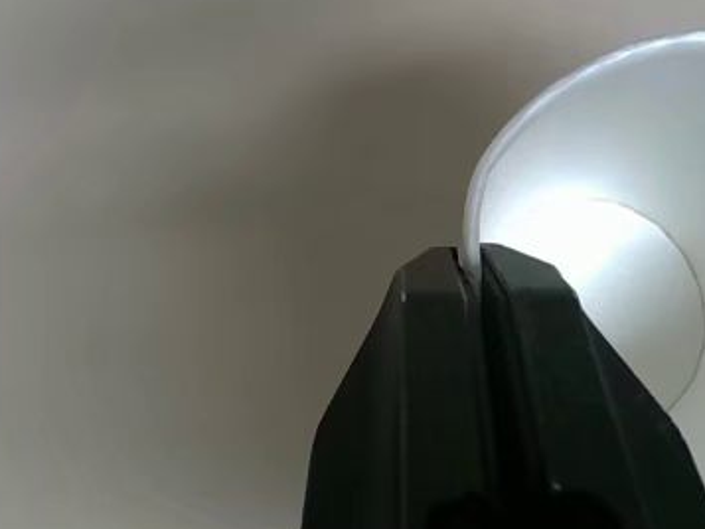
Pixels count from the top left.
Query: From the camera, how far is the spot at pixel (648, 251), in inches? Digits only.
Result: 5.8
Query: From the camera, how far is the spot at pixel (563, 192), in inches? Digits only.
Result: 5.6
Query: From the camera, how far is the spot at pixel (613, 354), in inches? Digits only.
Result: 2.8
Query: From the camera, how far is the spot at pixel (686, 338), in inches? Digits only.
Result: 5.8
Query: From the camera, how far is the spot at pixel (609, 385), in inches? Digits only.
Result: 2.6
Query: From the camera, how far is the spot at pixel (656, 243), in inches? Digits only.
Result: 5.8
